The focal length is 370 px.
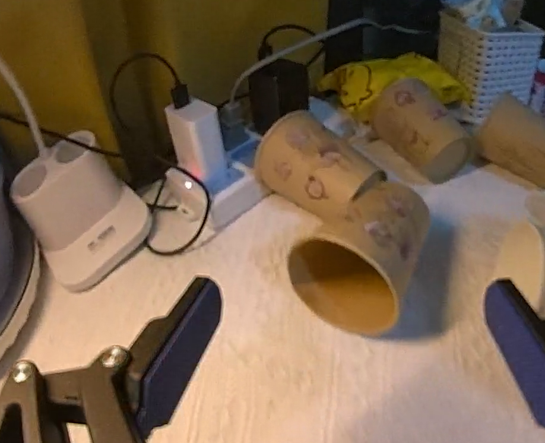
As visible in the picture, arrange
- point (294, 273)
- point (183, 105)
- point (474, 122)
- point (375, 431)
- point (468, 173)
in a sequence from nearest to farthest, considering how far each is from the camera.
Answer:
point (375, 431) < point (294, 273) < point (183, 105) < point (468, 173) < point (474, 122)

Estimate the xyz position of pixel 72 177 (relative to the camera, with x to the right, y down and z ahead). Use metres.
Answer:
(-0.163, -0.030, 0.260)

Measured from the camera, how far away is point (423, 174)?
0.291m

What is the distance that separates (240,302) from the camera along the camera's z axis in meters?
0.242

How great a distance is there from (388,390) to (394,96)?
0.796ft

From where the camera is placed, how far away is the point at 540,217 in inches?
9.76

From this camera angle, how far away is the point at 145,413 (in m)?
0.072

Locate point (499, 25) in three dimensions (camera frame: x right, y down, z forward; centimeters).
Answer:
(23.5, -21.1, 29.2)

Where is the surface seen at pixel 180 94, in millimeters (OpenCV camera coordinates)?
(-75, -97, 269)

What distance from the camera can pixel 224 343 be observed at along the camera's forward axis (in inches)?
8.67

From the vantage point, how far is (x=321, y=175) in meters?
0.250

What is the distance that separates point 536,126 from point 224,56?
0.937 feet

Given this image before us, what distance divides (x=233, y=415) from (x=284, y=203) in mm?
177

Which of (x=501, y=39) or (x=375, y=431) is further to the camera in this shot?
(x=501, y=39)

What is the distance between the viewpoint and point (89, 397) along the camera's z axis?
0.067 meters

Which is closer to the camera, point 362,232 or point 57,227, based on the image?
point 362,232

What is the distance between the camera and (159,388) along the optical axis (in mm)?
79

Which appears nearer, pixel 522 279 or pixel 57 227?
pixel 522 279

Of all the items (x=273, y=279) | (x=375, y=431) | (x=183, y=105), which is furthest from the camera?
(x=183, y=105)

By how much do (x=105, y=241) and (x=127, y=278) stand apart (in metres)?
0.037

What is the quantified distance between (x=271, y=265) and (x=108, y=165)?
0.546ft

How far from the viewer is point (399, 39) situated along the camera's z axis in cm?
39.9

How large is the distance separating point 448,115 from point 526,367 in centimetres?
25.4
